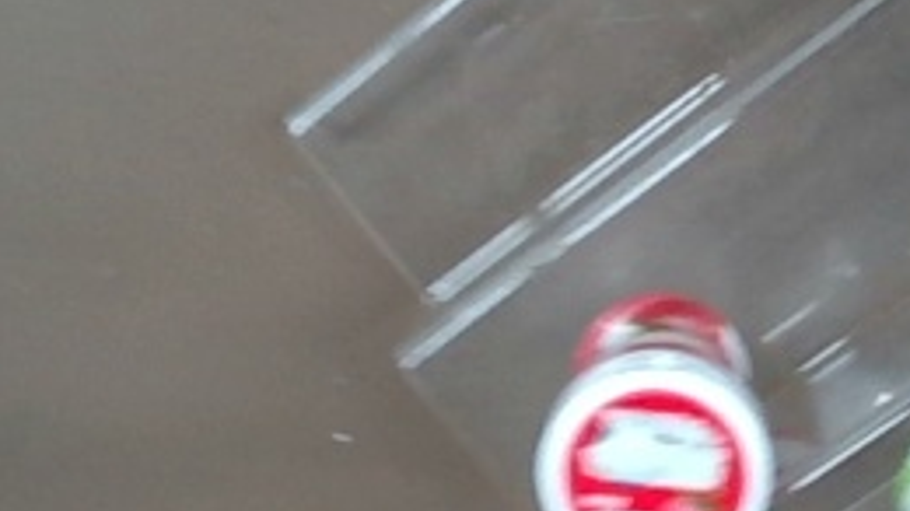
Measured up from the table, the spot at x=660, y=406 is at 171 millimetres.
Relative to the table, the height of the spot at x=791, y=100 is 85 millimetres.
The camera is 474 millimetres above the table.
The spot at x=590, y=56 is 0 millimetres above the table.
